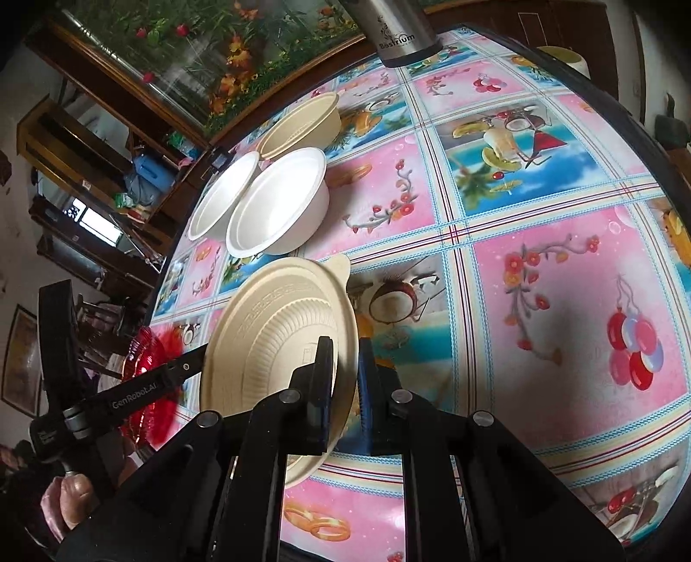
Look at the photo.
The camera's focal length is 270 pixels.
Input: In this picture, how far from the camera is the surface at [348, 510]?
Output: 11.2 cm
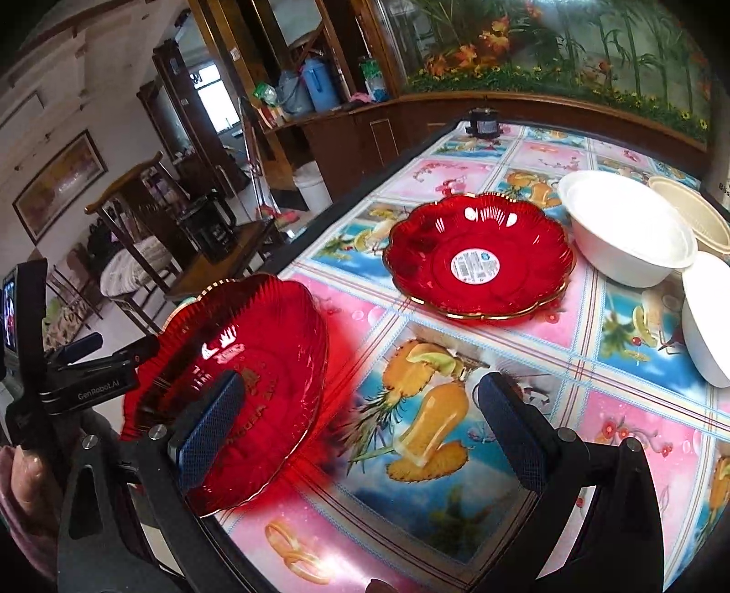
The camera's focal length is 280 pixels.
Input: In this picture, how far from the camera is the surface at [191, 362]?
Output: 24.2 cm
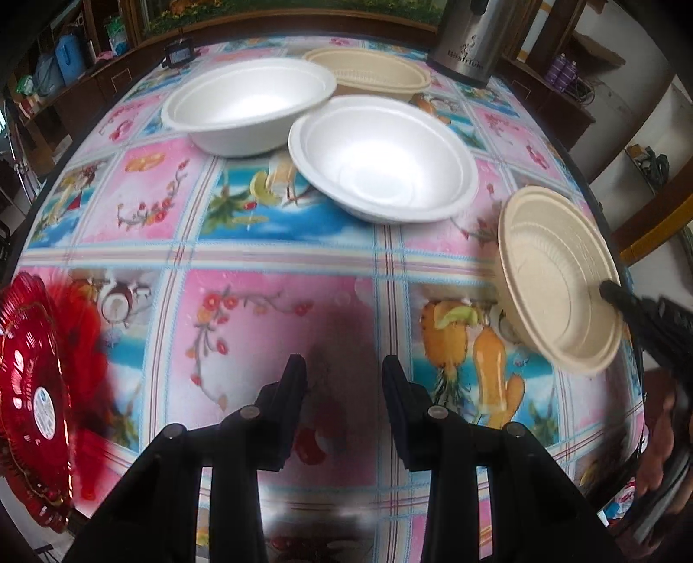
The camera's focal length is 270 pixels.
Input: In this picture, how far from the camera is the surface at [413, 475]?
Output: 12.3 cm
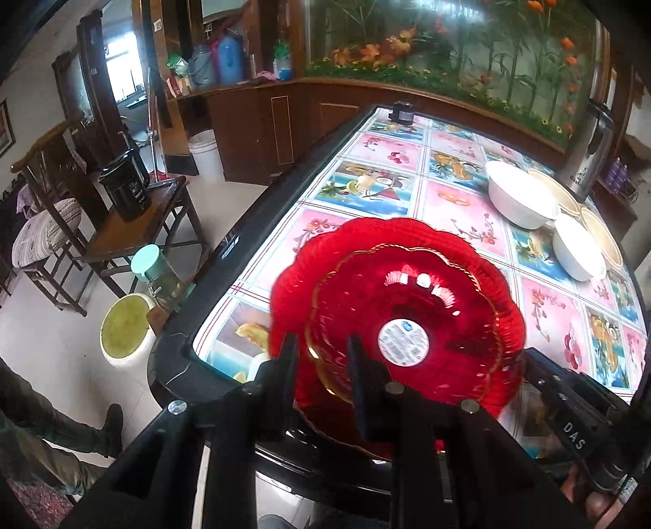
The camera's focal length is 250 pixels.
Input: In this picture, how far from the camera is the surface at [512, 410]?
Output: 15.1 cm
